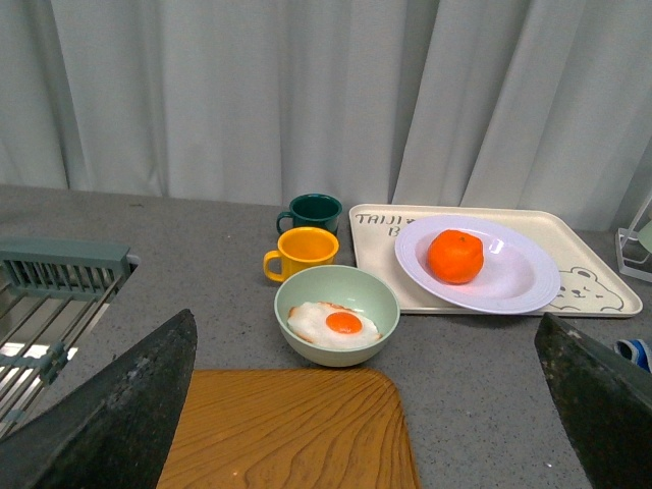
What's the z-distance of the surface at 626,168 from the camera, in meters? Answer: 0.654 meters
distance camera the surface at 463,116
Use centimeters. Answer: 62.9 centimeters
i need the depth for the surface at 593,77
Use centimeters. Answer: 58.5 centimeters
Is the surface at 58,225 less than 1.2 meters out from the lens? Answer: yes
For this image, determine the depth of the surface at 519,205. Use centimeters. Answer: 72.0 centimeters
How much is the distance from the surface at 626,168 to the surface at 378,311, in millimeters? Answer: 510 millimeters
